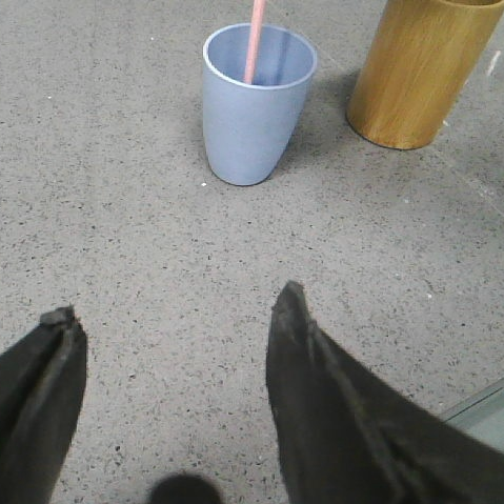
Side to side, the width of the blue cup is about seven centimetres.
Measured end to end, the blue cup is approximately ten centimetres.
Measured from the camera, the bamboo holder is thirty-eight centimetres away.
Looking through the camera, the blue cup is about thirty-five centimetres away.
